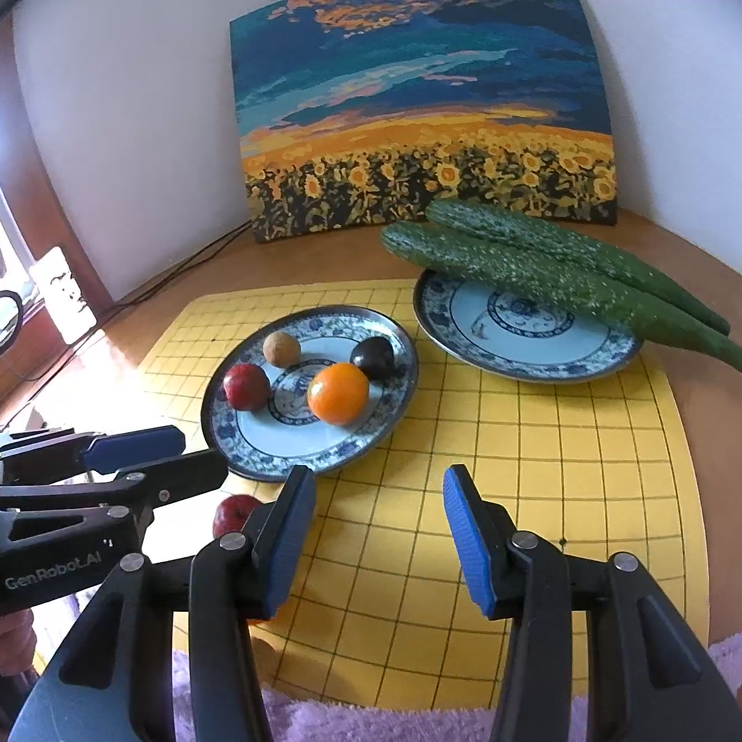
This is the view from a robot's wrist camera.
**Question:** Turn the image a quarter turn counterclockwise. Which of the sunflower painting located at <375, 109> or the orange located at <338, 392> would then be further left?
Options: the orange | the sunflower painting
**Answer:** the sunflower painting

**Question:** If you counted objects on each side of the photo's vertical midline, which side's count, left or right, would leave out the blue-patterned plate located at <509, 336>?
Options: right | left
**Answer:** left

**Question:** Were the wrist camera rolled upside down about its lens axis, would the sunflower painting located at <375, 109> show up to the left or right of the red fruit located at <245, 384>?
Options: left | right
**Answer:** left

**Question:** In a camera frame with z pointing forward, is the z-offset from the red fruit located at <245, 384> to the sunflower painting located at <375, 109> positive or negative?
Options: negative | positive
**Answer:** positive

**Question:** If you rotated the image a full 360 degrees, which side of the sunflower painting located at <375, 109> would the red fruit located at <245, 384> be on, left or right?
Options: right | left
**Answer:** left

